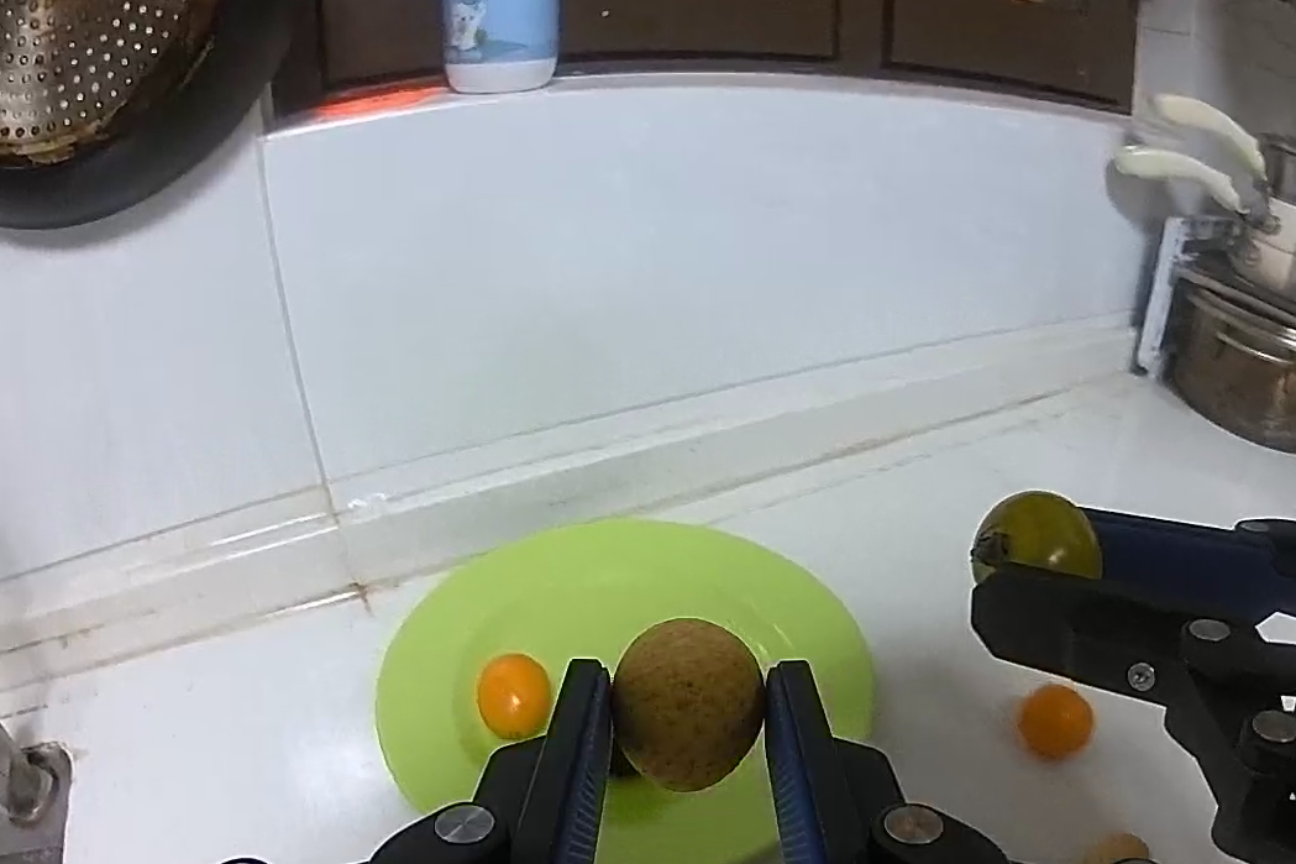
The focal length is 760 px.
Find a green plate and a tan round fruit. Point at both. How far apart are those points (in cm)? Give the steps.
Green plate: at (561, 596), depth ~ 37.9 cm
Tan round fruit: at (685, 685), depth ~ 11.4 cm
Gap across the image ~ 6.8 cm
Depth gap = 37.9 - 11.4 = 26.5 cm
Straight-line distance = sqrt(gap across the image**2 + depth gap**2) = sqrt(6.8**2 + 26.5**2) = 27.4 cm
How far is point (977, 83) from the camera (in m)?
0.51
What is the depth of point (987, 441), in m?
0.54
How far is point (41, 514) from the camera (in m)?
0.29
